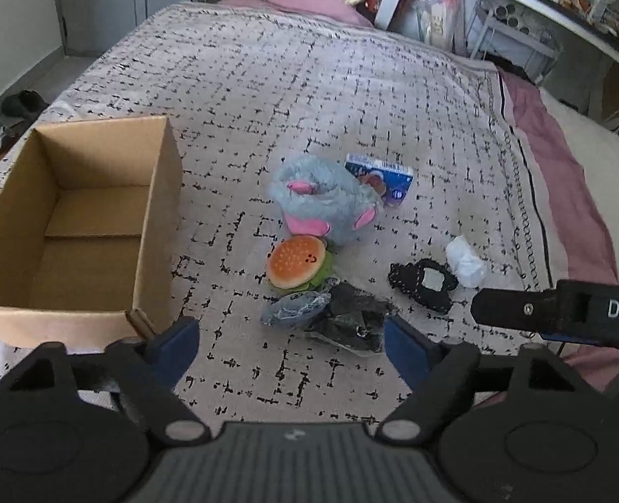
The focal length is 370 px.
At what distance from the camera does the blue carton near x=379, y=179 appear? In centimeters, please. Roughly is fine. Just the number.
36
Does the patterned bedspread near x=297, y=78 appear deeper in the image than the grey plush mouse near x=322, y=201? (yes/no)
Yes.
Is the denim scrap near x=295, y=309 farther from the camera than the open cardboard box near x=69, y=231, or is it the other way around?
open cardboard box
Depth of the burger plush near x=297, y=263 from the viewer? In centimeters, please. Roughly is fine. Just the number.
31
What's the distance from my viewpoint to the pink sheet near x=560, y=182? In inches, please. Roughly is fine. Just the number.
19
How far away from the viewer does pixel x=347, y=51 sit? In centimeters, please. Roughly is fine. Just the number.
61
